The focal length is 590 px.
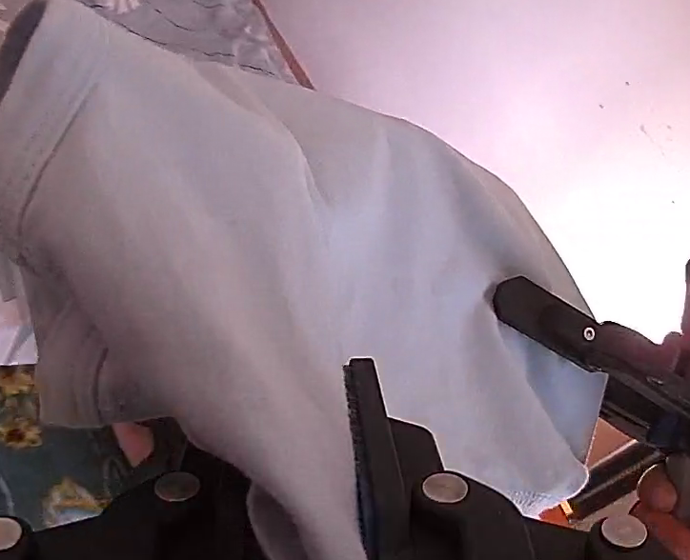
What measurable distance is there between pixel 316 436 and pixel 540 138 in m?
2.220

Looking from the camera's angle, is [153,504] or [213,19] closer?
[153,504]

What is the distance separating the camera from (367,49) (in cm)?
250.3

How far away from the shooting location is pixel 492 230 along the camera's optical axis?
19.4 centimetres

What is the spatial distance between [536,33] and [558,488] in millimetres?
2256

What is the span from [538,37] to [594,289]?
0.987 metres

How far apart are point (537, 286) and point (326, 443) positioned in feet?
0.417

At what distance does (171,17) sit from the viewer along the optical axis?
3.451 feet

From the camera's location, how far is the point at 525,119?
213.3 cm

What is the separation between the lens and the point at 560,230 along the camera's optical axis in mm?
2074

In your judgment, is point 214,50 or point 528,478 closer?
point 528,478

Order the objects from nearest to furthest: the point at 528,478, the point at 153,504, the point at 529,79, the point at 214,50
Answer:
1. the point at 153,504
2. the point at 528,478
3. the point at 214,50
4. the point at 529,79

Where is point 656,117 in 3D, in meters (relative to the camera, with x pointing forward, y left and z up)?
(1.842, -1.135, 0.548)

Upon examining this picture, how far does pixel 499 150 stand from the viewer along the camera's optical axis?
87.01 inches

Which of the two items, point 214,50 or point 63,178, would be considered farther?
point 214,50

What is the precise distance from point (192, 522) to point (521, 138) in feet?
7.413

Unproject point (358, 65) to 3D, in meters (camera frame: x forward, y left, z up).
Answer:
(2.532, -0.072, 0.969)

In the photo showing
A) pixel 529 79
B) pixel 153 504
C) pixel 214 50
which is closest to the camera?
pixel 153 504

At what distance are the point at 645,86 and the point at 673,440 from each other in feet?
6.847

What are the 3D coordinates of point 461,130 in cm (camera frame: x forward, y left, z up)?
(229.1, -48.0, 59.5)

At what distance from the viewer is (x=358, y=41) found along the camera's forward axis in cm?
252.0

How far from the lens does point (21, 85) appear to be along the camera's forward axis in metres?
0.083

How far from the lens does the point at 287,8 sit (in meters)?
2.717
